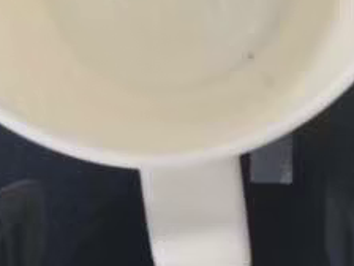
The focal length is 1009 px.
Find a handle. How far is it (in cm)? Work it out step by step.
Location: (194, 222)
Opposite edges: (148, 226), (245, 213)
Apparent size = √((245 - 148)² + (226 - 213)²) = 98 px
Physical size ≈ 1.5 cm
Depth = focal length · physical size / apparent size = 1009 · 1.5 / 98 = 15.4 cm
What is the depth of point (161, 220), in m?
0.151
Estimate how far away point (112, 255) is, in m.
0.229
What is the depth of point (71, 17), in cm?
22.0
